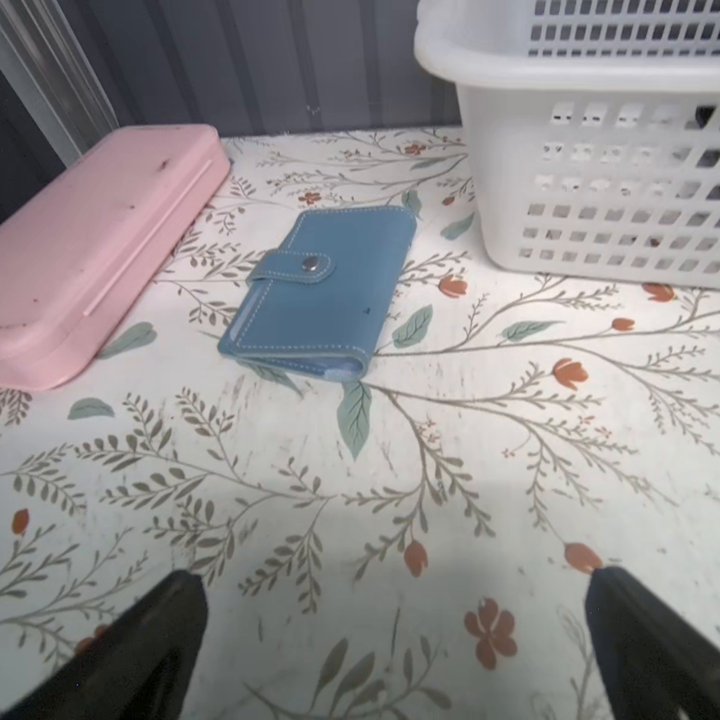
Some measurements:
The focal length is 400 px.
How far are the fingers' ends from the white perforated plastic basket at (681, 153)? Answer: around 16.9 centimetres
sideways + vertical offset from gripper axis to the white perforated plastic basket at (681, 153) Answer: 10.7 centimetres right, 8.4 centimetres up
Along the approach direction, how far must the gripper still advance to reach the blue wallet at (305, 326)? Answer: around 10.8 centimetres
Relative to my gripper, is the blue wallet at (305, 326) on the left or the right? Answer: left
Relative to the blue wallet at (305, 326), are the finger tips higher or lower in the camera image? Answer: lower
